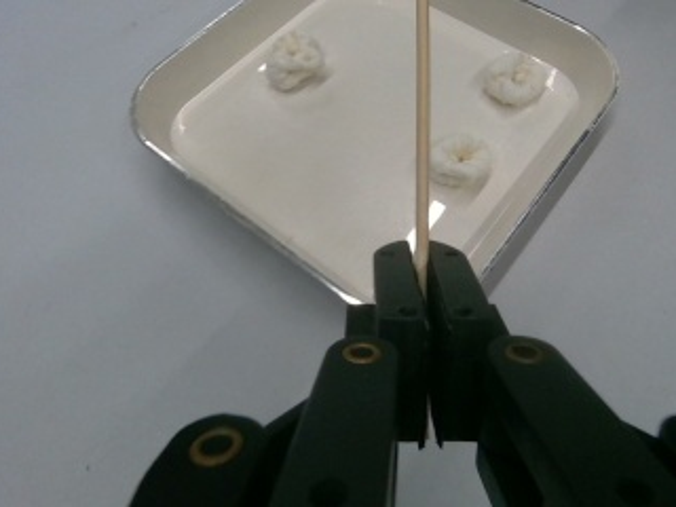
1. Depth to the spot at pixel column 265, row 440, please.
Estimated at 0.059 meters.
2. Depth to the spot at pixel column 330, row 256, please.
Estimated at 0.165 meters.
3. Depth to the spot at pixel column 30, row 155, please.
Estimated at 0.196 meters.
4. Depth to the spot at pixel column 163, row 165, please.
Estimated at 0.189 meters.
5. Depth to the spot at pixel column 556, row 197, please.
Estimated at 0.170 meters.
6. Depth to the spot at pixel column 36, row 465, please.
Estimated at 0.143 meters.
